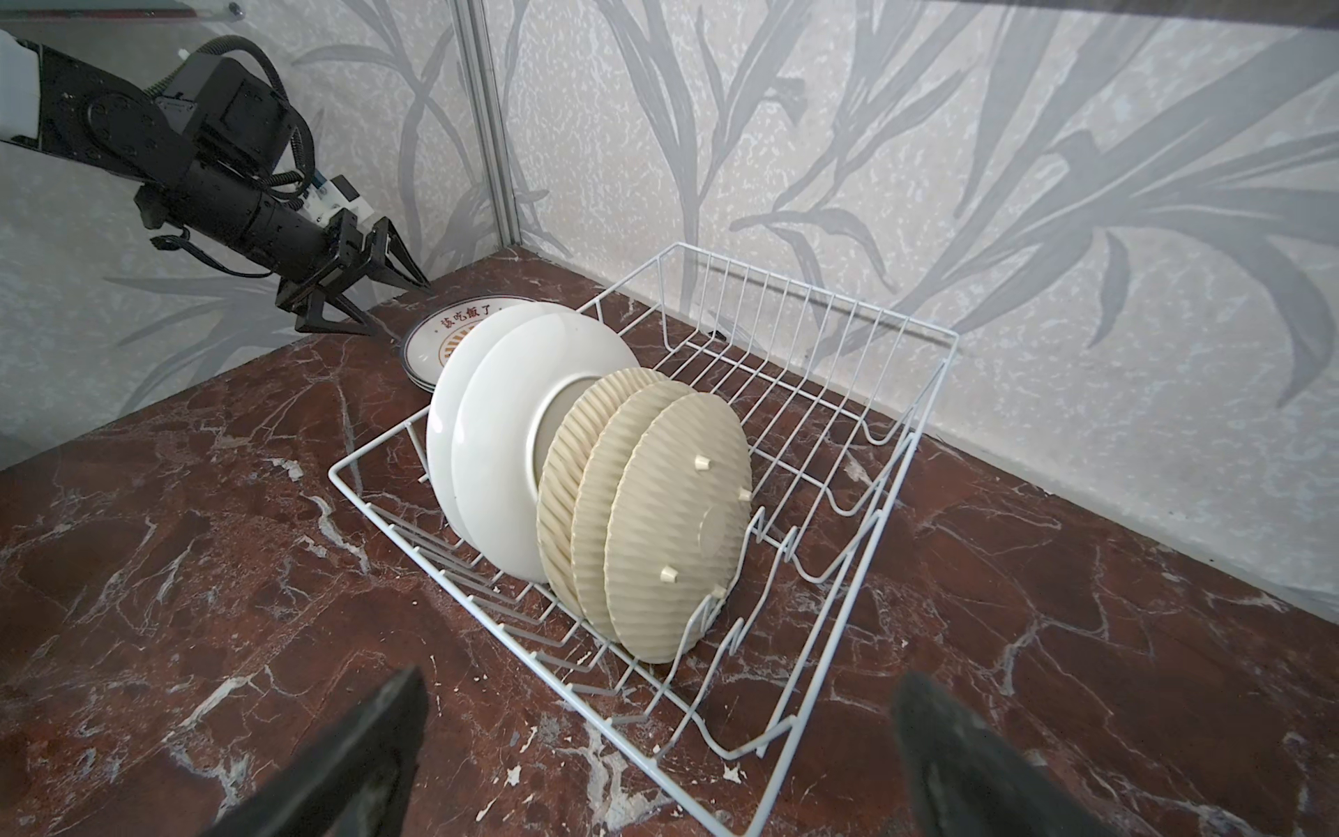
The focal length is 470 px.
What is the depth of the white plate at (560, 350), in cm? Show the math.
True size: about 17.6 cm
Edge pixels: (478, 548), (578, 314)
Apparent size = sqrt((578 - 478)^2 + (548 - 314)^2) = 254 px
Depth = focal length * true size / apparent size = 470 * 17.6 / 254 = 32.6 cm
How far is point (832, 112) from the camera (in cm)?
47.6
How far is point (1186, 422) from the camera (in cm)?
42.2
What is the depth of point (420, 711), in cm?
9.5
